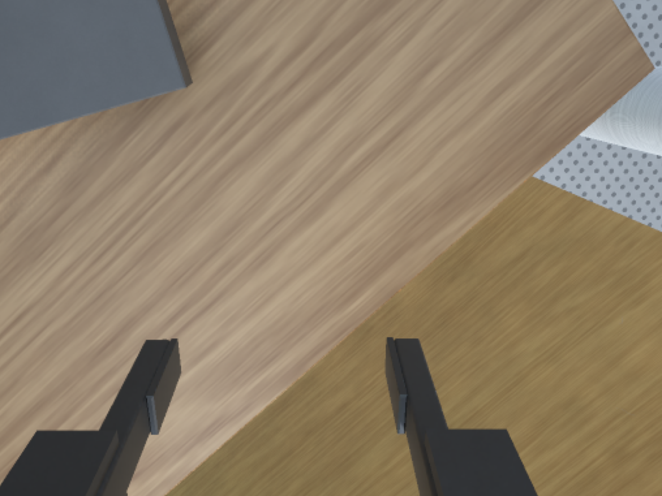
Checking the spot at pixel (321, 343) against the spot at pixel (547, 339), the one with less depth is the spot at pixel (321, 343).
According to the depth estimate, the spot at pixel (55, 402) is 0.339 metres from the camera.
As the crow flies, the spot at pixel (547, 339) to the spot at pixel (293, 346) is 0.303 metres.
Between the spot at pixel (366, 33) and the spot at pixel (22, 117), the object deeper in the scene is the spot at pixel (366, 33).
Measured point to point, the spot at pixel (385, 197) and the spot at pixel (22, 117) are 0.189 metres apart.
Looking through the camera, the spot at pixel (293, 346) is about 0.352 metres away.
